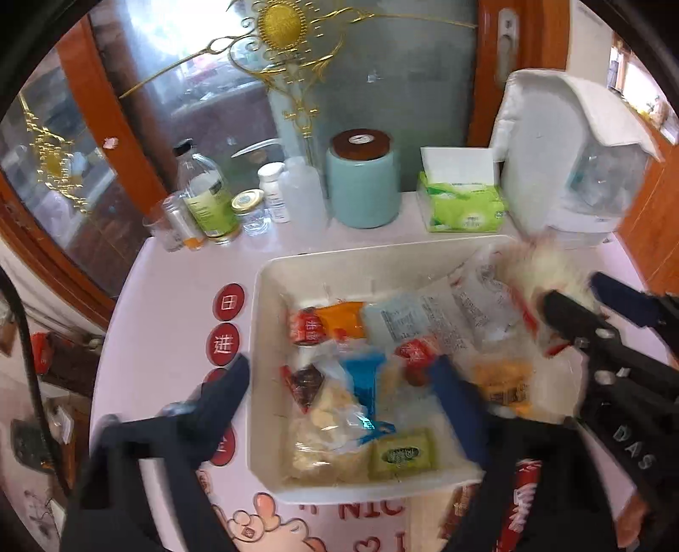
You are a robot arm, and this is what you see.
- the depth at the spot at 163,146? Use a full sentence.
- The z-distance from the camera to the spot at 163,146 is 35 centimetres.
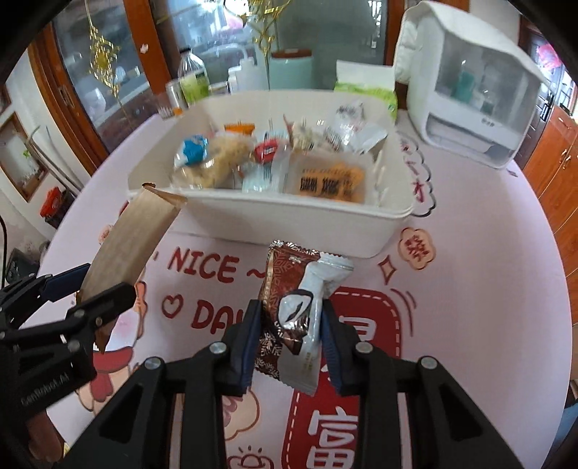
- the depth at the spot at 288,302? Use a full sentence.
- The z-distance from the camera to the spot at 288,302 is 10 centimetres.
